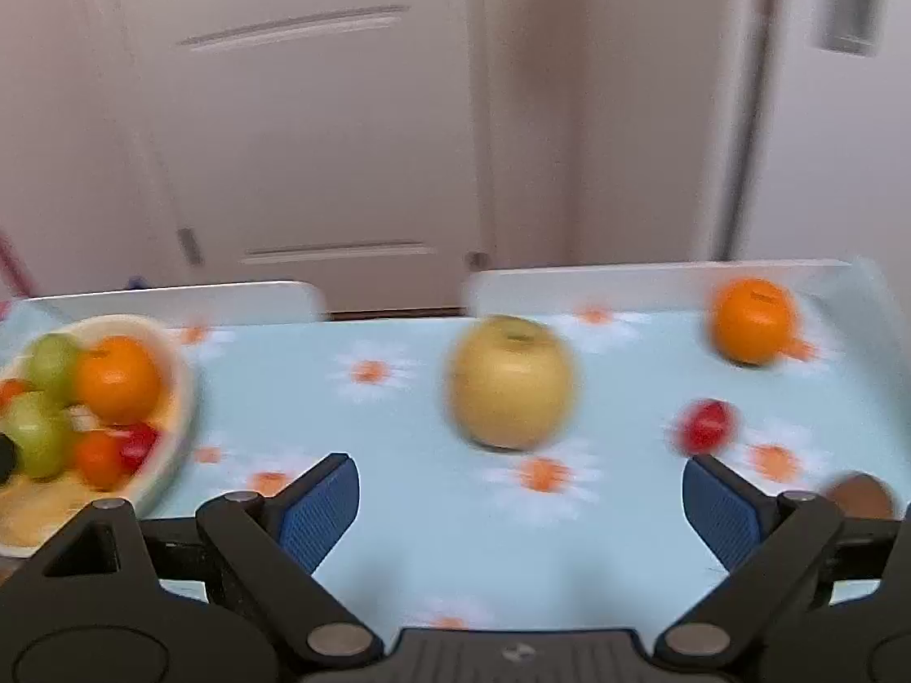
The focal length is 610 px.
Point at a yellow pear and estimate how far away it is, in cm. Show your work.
Position in the image: (513, 381)
Edges: (495, 450), (527, 320)
Size in pixels = √((527 - 495)² + (450 - 320)²) = 134 px
Real size ≈ 7.3 cm
Depth = focal length × real size / size in pixels = 610 × 7.3 / 134 = 33.2 cm
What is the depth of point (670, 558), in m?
0.286
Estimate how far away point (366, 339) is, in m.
0.407
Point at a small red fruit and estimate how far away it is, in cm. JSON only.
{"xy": [708, 426], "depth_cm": 31.9}
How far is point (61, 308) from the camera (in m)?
0.398
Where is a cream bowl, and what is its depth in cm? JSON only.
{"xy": [178, 422], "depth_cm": 31.2}
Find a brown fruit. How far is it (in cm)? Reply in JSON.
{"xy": [859, 495], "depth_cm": 26.3}
